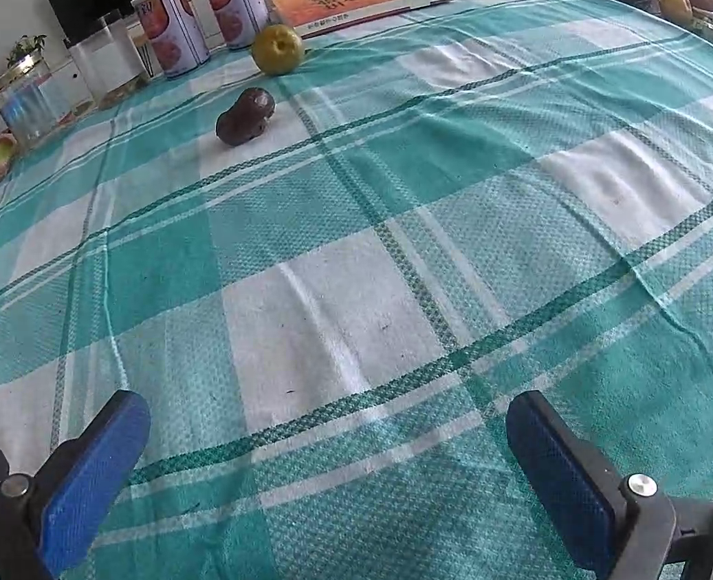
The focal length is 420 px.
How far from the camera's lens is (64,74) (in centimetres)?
198.0

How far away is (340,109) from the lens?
272mm

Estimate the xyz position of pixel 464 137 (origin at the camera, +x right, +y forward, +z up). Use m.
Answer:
(0.062, 0.223, 0.085)

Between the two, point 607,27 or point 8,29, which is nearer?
point 607,27

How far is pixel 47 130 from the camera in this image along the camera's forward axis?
413mm

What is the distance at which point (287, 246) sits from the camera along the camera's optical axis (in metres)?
0.197

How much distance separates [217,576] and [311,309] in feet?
0.352

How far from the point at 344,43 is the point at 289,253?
0.283 metres

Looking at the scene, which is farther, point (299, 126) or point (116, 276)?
point (299, 126)

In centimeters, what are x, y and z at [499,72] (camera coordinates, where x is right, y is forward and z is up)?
(10.8, 27.0, 15.7)

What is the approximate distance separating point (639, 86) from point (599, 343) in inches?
8.96

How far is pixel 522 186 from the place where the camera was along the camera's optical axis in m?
0.190

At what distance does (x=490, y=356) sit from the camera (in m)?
0.141

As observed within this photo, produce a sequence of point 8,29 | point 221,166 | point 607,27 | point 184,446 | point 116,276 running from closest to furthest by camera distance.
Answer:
point 184,446 < point 116,276 < point 221,166 < point 607,27 < point 8,29

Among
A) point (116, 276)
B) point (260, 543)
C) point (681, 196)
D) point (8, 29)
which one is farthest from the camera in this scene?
point (8, 29)

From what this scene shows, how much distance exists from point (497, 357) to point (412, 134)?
0.495 ft

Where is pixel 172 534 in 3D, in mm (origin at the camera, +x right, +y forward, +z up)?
(-61, 117, -84)

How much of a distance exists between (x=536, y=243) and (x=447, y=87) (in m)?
0.156

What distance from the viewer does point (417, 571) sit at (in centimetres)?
10.1

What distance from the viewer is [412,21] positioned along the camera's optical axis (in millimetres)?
380

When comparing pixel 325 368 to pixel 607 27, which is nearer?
pixel 325 368

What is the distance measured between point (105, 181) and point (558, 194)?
0.325 meters

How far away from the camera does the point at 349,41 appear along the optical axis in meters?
0.369
